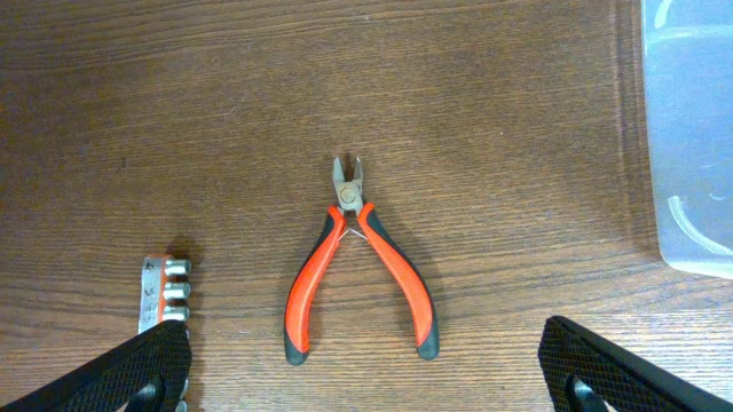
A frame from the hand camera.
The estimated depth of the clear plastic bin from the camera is 19.0 cm.
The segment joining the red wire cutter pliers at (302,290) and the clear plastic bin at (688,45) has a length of 23.4 cm.
